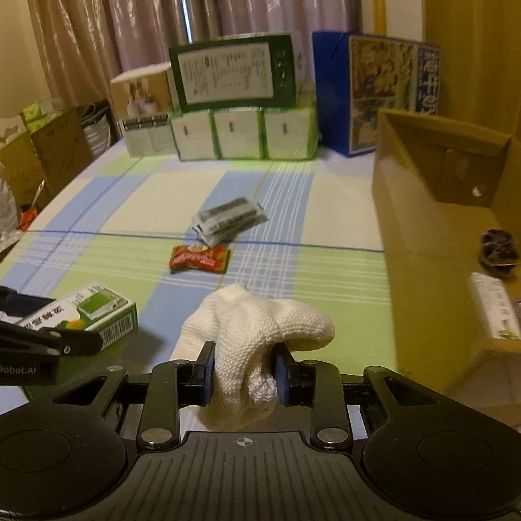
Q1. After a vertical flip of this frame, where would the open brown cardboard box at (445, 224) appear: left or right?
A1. right

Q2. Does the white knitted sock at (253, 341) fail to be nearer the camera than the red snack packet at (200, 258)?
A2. no

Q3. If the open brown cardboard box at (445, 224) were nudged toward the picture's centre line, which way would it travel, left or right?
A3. left

